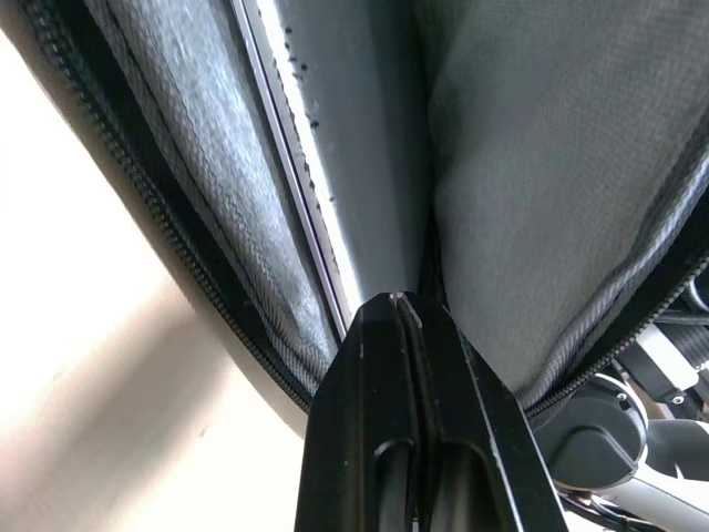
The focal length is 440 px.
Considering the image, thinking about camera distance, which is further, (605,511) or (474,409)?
(605,511)

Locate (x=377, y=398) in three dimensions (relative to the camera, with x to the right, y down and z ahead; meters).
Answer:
(0.003, 0.020, 0.064)

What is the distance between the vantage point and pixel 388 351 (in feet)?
0.236

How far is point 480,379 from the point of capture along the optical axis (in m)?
0.068

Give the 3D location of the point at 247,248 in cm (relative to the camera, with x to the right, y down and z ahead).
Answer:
(-1.9, -0.3, 7.7)

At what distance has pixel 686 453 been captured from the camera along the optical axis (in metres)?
0.259

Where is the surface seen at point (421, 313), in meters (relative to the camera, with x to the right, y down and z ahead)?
(0.012, 0.009, 0.079)

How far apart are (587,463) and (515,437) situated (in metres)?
0.221

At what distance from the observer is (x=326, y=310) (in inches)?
3.72

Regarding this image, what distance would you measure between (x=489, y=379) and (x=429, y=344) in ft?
0.036

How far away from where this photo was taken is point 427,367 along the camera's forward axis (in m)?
0.069

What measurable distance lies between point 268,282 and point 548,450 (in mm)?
219

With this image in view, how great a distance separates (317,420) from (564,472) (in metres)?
0.234

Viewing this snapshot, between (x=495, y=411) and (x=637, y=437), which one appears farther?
(x=637, y=437)

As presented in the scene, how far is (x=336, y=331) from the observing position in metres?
0.097

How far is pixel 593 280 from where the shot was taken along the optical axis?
80mm

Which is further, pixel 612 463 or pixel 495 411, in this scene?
pixel 612 463

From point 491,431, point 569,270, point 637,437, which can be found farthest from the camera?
point 637,437

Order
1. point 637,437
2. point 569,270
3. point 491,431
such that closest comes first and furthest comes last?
point 491,431 → point 569,270 → point 637,437

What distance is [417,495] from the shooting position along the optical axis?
0.063 meters

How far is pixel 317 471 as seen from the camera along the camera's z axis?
2.26 inches

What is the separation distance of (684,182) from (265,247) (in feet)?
0.219

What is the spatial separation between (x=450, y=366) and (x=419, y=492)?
19 mm
